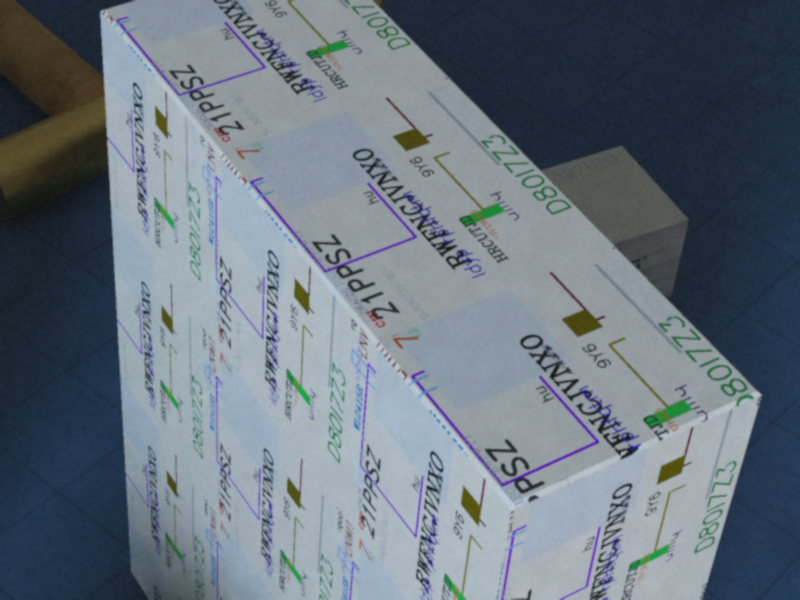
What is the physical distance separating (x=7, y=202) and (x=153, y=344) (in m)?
0.209

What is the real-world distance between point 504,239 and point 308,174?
4.4 cm

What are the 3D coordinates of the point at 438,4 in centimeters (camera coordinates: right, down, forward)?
(1.6, -12.4, 80.4)

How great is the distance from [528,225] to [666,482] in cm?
6.2

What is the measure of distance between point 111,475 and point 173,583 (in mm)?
74

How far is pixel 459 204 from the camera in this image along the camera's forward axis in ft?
1.301

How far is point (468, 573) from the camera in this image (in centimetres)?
36.6

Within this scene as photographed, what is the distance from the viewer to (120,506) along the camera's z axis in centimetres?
60.2

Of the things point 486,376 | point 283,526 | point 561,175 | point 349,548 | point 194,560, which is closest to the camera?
point 486,376

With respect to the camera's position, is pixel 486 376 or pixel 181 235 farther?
pixel 181 235

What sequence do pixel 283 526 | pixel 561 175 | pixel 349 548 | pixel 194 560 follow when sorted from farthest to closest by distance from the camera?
pixel 561 175
pixel 194 560
pixel 283 526
pixel 349 548

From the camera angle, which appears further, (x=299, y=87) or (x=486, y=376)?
(x=299, y=87)

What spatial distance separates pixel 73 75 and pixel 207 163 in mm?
318

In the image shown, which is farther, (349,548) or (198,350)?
(198,350)

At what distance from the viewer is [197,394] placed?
1.543 ft

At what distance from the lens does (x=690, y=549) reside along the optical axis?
0.391m

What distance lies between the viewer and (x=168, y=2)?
1.443 ft

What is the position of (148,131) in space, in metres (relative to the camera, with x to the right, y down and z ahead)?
(-0.057, -0.038, 0.436)

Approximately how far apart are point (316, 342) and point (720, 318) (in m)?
0.317

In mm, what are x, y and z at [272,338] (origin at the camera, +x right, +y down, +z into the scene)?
(-28, 8, 413)

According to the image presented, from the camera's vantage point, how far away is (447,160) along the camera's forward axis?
0.406m

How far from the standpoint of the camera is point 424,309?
0.374 metres

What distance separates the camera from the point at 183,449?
496mm
